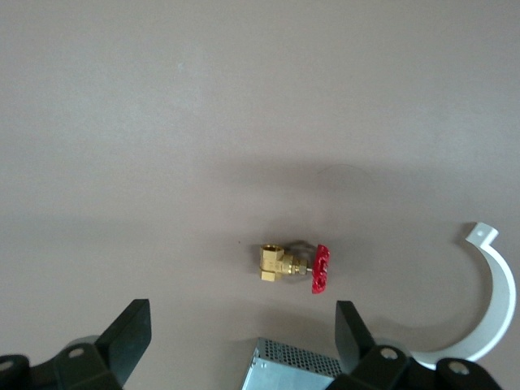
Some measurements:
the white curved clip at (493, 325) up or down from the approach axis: Down.
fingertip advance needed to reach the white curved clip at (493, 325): 19.1cm.
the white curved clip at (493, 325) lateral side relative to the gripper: Right.
